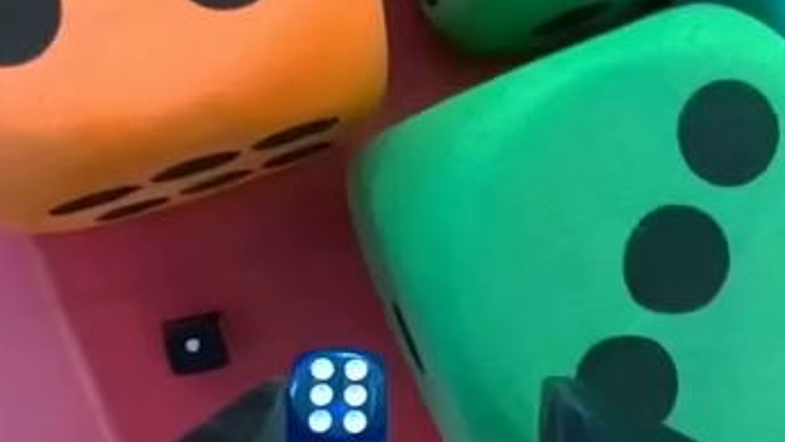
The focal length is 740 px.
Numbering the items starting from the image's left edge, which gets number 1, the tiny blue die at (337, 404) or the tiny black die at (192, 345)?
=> The tiny black die
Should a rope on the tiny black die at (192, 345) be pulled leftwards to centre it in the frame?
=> No
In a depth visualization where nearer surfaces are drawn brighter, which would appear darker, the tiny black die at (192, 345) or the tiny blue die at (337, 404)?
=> The tiny black die
